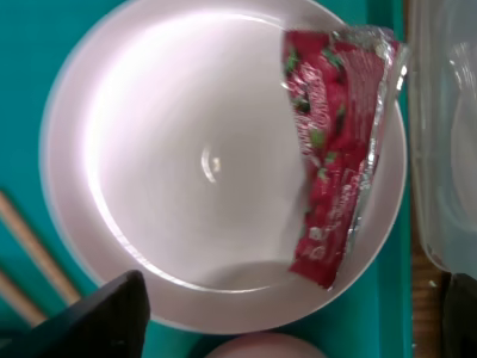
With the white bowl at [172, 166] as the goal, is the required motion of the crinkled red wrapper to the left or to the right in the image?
left
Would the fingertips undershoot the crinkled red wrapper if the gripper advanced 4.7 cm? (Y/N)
Y
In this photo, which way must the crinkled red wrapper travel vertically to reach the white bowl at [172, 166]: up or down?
down
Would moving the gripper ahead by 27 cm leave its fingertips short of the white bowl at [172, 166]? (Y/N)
N
